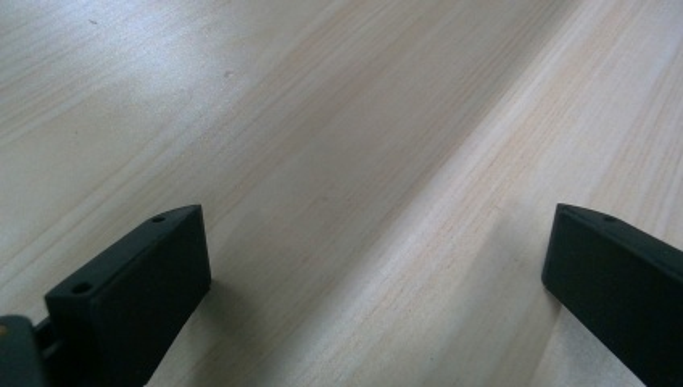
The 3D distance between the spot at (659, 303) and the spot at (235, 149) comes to 5.3 inches.
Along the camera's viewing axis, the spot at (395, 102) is 6.2 inches out.
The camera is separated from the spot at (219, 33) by 7.0 inches.
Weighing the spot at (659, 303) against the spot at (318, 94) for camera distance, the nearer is the spot at (659, 303).
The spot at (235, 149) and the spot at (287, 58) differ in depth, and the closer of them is the spot at (235, 149).
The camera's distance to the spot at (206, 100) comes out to 6.2 inches.
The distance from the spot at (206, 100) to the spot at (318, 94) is 2.0 inches.
